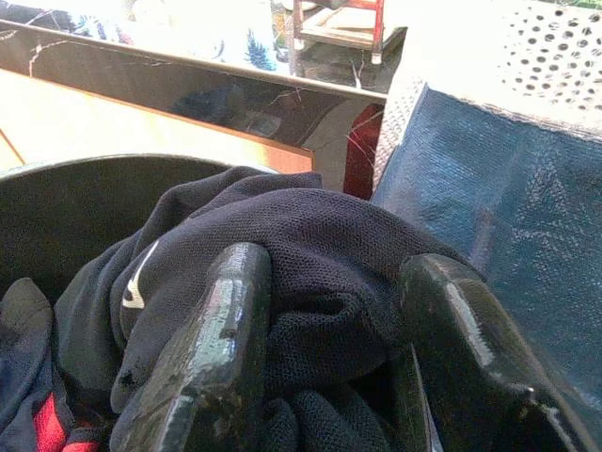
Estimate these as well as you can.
Query: Can you tell how far the surface at 362,363 is from the camera in centimeters?
Result: 9.4 centimeters
Query: How far apart, point to point, are the surface at 495,283 and the surface at 362,363 in centimeters?
Result: 25.0 centimeters
Query: What's the distance from my viewpoint to the surface at 308,167 in centimeters?
Result: 52.3 centimeters
